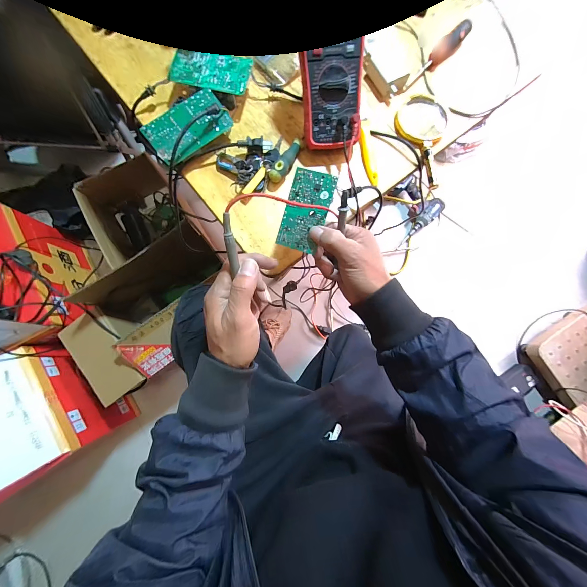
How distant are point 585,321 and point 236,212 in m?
1.20

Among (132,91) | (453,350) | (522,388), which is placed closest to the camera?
(453,350)

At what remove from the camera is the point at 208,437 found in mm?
256

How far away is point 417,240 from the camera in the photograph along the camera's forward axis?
6.446 ft

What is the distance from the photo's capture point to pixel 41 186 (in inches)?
35.20

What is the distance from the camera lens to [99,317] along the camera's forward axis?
24.57 inches

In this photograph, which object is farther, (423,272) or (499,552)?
(423,272)

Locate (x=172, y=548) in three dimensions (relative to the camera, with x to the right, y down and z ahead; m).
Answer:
(-0.109, 0.230, 0.229)

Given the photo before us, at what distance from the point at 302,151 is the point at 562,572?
1.672 feet

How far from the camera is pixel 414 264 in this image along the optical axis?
2.04 m

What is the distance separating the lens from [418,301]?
205.3 centimetres

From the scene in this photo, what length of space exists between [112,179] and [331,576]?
3.490 ft

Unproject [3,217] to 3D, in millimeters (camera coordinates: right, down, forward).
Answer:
(-760, -198, 668)

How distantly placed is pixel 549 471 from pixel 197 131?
0.58 m

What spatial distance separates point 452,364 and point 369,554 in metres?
0.20

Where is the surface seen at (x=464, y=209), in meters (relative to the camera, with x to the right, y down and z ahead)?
(1.105, -0.544, 1.643)

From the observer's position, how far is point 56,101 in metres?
0.65

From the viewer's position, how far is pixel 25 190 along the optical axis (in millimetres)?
885

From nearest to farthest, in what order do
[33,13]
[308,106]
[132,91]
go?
[308,106] < [132,91] < [33,13]

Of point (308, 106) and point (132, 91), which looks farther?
point (132, 91)

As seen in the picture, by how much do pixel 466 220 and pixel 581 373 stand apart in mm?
1143

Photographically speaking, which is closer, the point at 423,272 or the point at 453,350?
the point at 453,350

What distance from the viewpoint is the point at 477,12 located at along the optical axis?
48.0 cm
